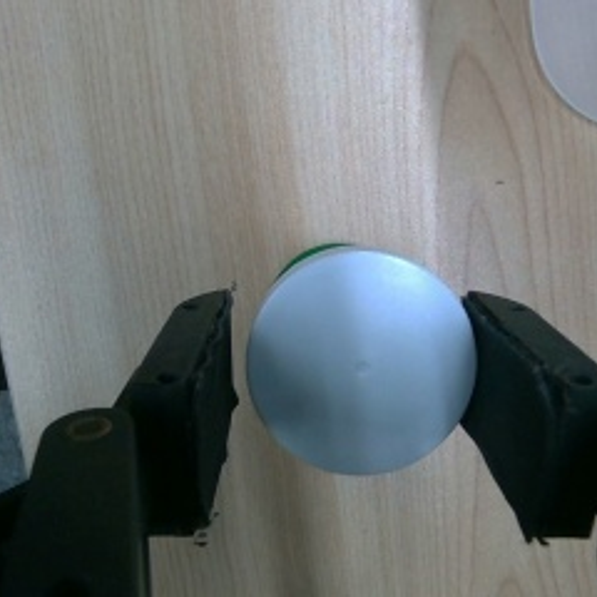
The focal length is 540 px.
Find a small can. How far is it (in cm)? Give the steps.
Location: (361, 359)
Edge pixels: (247, 360), (476, 360)
Size in the image = 476 - 247 = 229 px
Physical size ≈ 3.8 cm
Distance = focal length × physical size / size in the image = 540 × 3.8 / 229 = 9.0 cm
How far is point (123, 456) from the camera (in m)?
0.063
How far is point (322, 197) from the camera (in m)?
0.144
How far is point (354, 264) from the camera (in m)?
0.086
